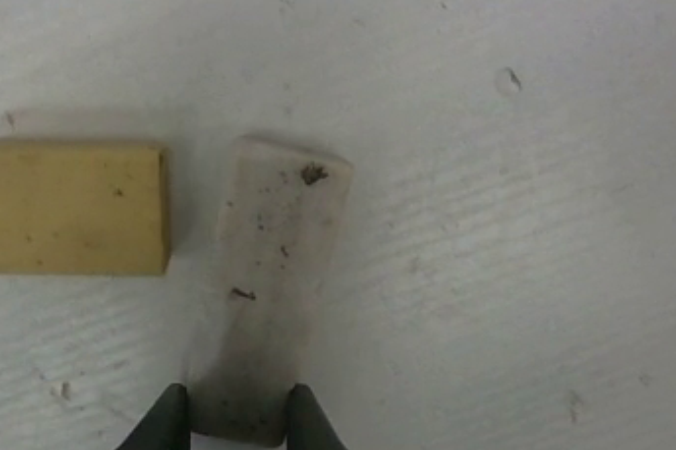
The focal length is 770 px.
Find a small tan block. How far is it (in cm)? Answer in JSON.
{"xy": [56, 205], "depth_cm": 12.8}
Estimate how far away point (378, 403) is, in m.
0.153
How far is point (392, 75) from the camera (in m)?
0.132
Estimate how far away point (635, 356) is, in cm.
14.9
